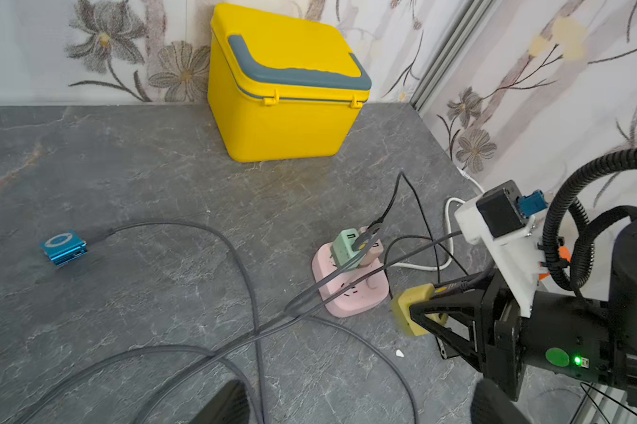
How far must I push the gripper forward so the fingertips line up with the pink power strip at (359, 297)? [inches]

11.0 inches.

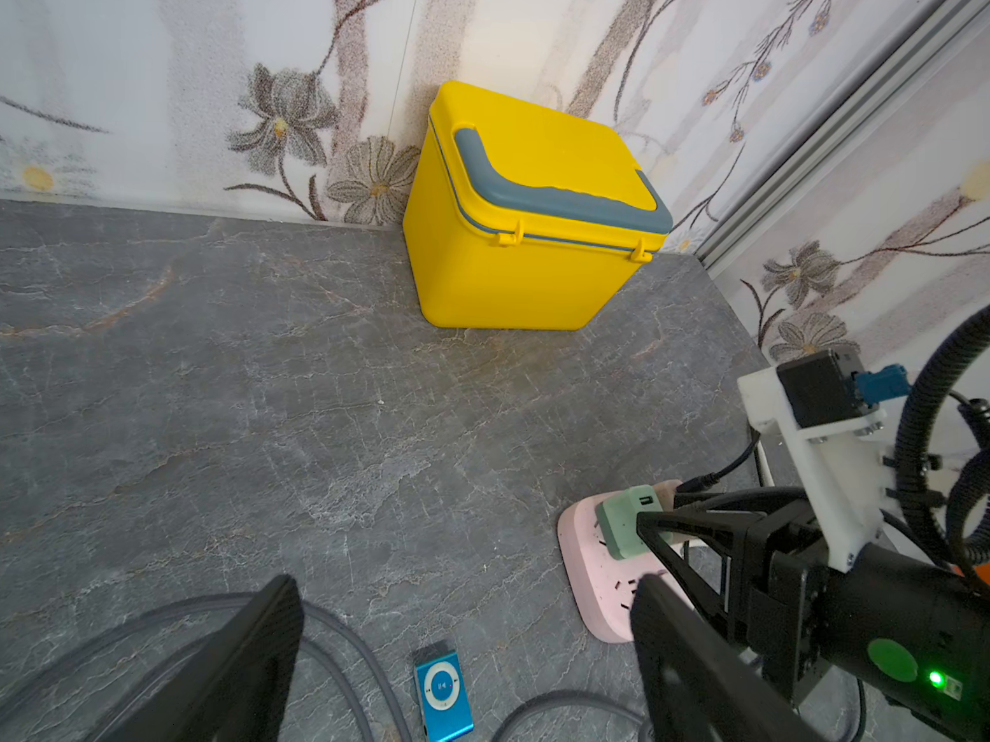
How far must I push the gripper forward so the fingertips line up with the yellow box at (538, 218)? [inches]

11.0 inches.

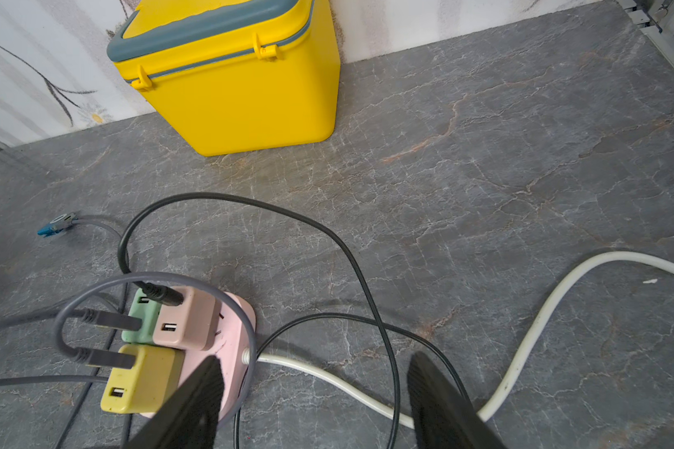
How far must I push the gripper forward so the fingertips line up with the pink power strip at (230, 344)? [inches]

3.9 inches.

